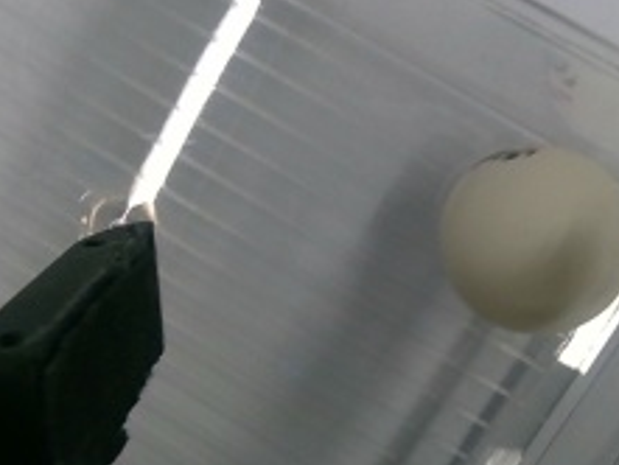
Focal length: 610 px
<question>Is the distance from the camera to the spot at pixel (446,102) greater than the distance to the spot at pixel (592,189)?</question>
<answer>yes</answer>
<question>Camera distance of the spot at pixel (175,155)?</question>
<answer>approx. 16.9 cm</answer>
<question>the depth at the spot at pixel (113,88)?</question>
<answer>approx. 17.0 cm</answer>
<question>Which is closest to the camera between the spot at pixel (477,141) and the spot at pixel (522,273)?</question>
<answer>the spot at pixel (522,273)</answer>
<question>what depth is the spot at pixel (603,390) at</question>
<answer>approx. 15.8 cm</answer>
